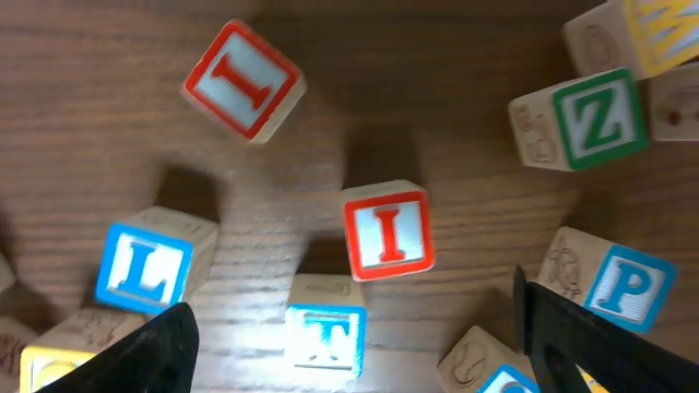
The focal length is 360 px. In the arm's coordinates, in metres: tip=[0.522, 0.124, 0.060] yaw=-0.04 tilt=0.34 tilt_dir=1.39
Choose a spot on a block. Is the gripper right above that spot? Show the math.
Block: at (244, 86)
Spot straight below the gripper: (339, 259)
Error right in the picture ≈ -0.033 m
Error up in the picture ≈ 0.069 m
Picture right, in the arm's axes = (cos(yaw), sin(yaw)) = (cos(-0.04), sin(-0.04)) = (0.999, -0.040)
Picture up, in the arm's axes = (-sin(yaw), cos(yaw)) = (0.040, 0.999)
Move = error right × picture right + error up × picture up = -0.033 × (0.999, -0.040) + 0.069 × (0.040, 0.999) = (-0.030, 0.070) m
New position = tip + move = (0.522, 0.124) + (-0.030, 0.070) = (0.492, 0.194) m
Length of the move = √((-0.030)² + 0.070²) = 0.076 m
Lined up (within 0.02 m)? 0.076 ≥ 0.02, so no
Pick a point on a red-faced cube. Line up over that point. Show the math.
Red-faced cube: at (384, 206)
Spot straight below the gripper: (339, 259)
Error right in the picture ≈ 0.016 m
Error up in the picture ≈ 0.028 m
Picture right, in the arm's axes = (cos(yaw), sin(yaw)) = (cos(-0.04), sin(-0.04)) = (0.999, -0.040)
Picture up, in the arm's axes = (-sin(yaw), cos(yaw)) = (0.040, 0.999)
Move = error right × picture right + error up × picture up = 0.016 × (0.999, -0.040) + 0.028 × (0.040, 0.999) = (0.017, 0.027) m
New position = tip + move = (0.522, 0.124) + (0.017, 0.027) = (0.539, 0.151) m
Length of the move = √(0.017² + 0.027²) = 0.032 m
Lined up already (within 0.02 m)? 0.032 ≥ 0.02, so no
